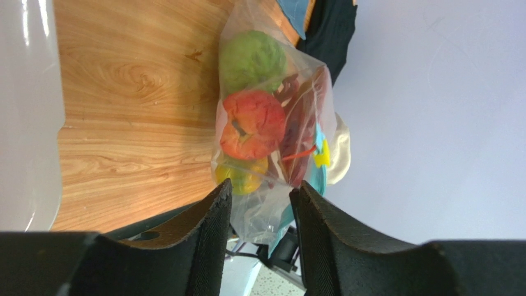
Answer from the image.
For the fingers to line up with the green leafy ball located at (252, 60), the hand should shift 13 millimetres to the left.
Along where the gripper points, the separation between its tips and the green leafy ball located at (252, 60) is 127 millimetres.
